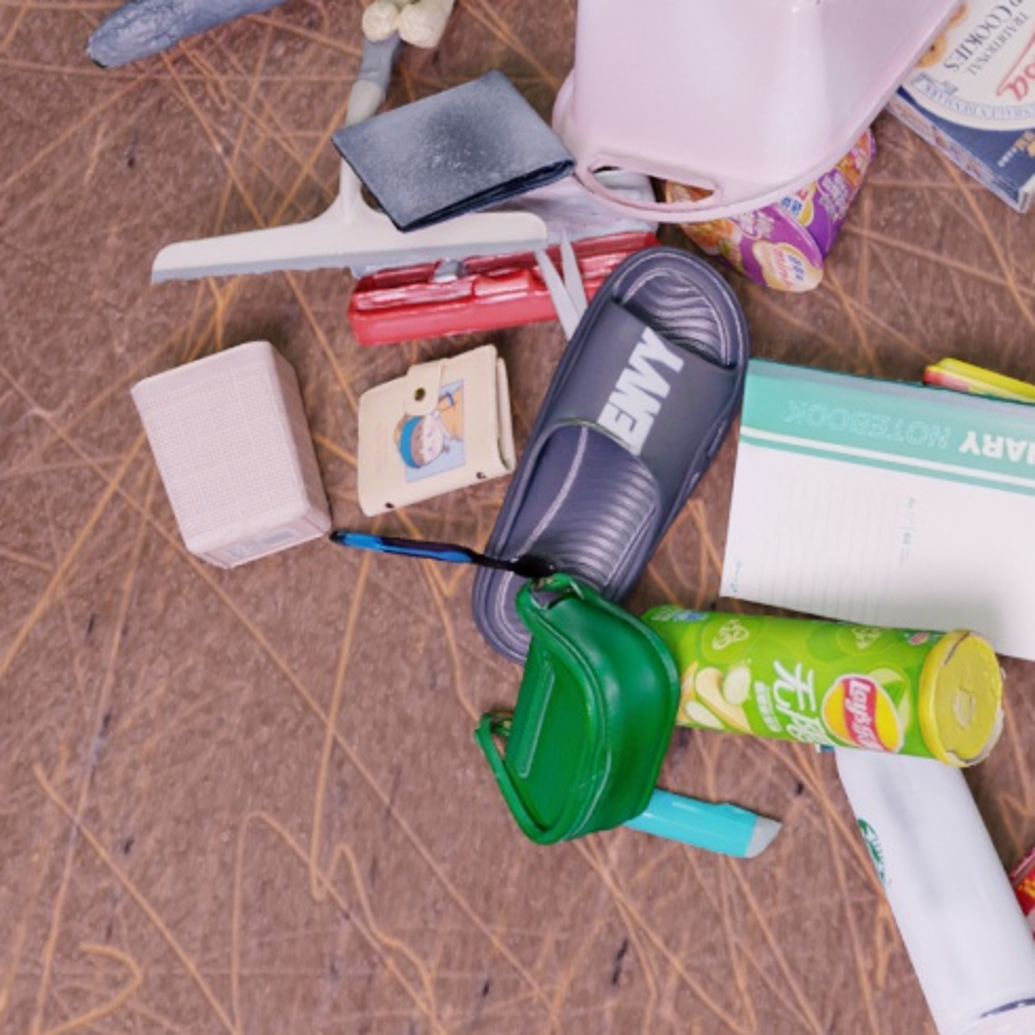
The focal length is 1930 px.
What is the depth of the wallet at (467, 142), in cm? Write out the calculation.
Edge pixels: (365, 187), (542, 119)
Actual span parallel to the image plane ~ 11.4 cm
Apparent span = sqrt((542 - 365)**2 + (187 - 119)**2) = 190 px
Distance from the camera = focal length * actual span / apparent span = 1930 * 11.4 / 190 = 115.8 cm
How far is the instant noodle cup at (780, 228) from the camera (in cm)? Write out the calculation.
Edge pixels: (663, 197), (875, 141)
Actual span parallel to the image plane ~ 13.6 cm
Apparent span = sqrt((875 - 663)**2 + (197 - 141)**2) = 219 px
Distance from the camera = focal length * actual span / apparent span = 1930 * 13.6 / 219 = 119.9 cm
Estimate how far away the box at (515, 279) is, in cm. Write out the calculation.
Edge pixels: (357, 340), (655, 192)
Actual span parallel to the image plane ~ 20.9 cm
Apparent span = sqrt((655 - 357)**2 + (340 - 192)**2) = 333 px
Distance from the camera = focal length * actual span / apparent span = 1930 * 20.9 / 333 = 121.1 cm
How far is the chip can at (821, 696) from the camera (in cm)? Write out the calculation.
Edge pixels: (679, 673), (1002, 703)
Actual span parallel to the image plane ~ 18.1 cm
Apparent span = sqrt((1002 - 679)**2 + (703 - 673)**2) = 324 px
Distance from the camera = focal length * actual span / apparent span = 1930 * 18.1 / 324 = 107.8 cm
